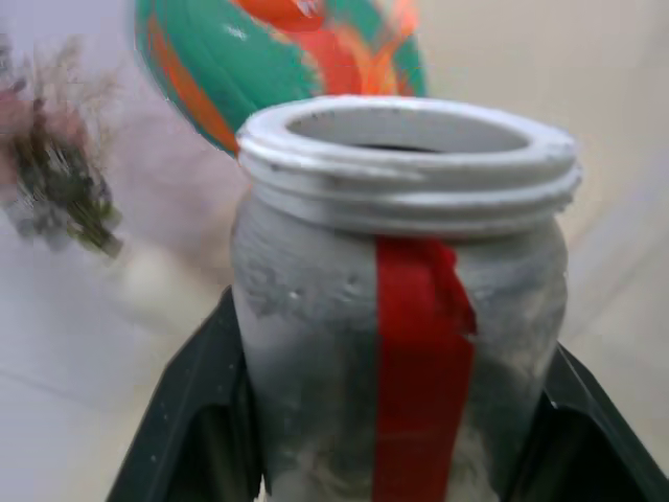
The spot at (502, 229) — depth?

5.6cm

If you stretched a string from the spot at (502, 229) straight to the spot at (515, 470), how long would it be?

3.9cm

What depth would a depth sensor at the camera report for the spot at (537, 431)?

6.2cm

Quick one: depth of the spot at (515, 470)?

6.4cm

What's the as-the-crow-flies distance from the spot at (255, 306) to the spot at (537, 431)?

4.6cm

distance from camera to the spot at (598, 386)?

6.5cm

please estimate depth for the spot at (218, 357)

6.3cm

